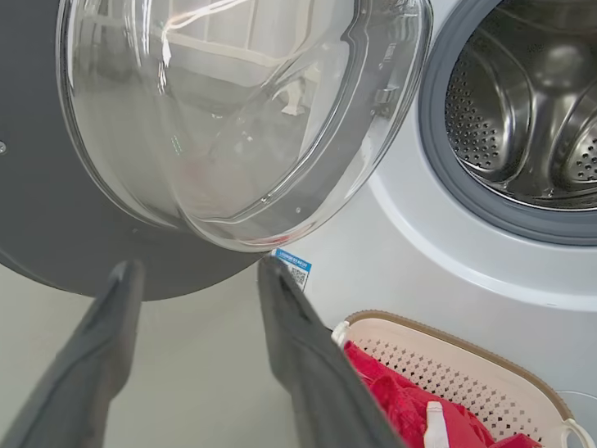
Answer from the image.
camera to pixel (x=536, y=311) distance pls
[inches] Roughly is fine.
21 inches.
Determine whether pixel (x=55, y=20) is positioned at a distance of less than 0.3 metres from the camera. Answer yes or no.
Yes.
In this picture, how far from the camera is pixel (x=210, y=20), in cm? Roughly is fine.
23 centimetres.
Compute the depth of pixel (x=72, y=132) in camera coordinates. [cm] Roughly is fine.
20 centimetres.
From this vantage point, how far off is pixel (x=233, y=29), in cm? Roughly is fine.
25 centimetres.
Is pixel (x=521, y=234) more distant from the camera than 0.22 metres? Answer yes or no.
Yes.
